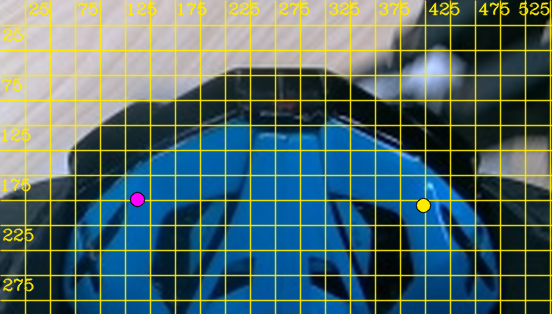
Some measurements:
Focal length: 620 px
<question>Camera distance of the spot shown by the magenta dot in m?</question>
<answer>0.076 metres</answer>
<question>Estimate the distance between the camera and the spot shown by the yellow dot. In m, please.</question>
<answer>0.079 metres</answer>
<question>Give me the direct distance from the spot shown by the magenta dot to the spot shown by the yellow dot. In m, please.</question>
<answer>0.036 metres</answer>
